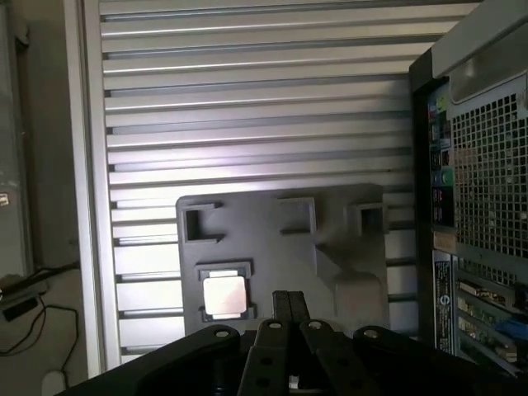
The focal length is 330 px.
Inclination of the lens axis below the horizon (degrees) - 90°
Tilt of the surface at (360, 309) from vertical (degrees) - 86°
